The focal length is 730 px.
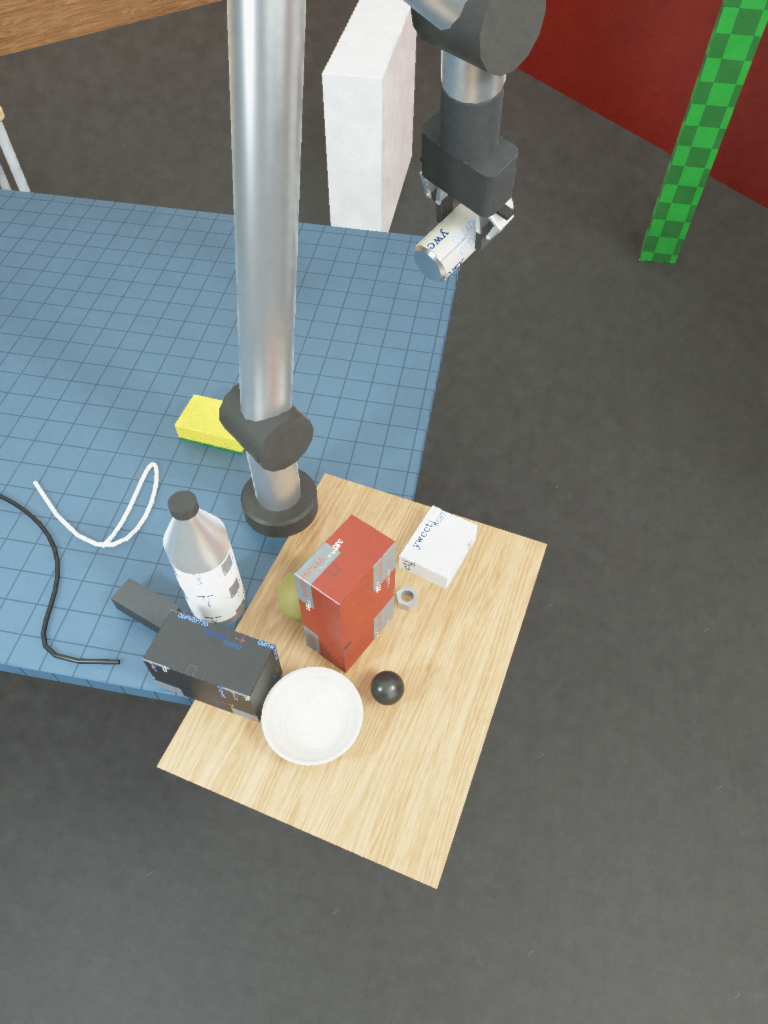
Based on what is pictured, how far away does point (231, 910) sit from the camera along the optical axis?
4.150ft

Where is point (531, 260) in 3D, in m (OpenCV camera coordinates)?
(0.475, -0.811, 2.359)

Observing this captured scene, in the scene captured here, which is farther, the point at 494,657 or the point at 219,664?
the point at 494,657

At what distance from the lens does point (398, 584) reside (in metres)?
0.95

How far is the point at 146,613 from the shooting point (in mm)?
897

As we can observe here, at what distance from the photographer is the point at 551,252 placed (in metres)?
2.38

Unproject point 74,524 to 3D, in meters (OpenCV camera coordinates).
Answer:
(-0.426, 0.017, 1.008)

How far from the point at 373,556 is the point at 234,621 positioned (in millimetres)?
245

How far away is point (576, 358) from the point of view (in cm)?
208.9

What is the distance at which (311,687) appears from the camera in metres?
0.86

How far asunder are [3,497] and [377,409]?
0.55 m

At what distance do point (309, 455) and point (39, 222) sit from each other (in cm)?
81.7

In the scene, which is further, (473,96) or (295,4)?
(473,96)

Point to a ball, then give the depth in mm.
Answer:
(387, 688), 831 mm

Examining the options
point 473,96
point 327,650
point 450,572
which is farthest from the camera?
point 450,572

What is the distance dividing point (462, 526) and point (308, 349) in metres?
0.44

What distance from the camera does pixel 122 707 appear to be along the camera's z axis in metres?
1.48

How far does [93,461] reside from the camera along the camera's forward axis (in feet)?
3.53
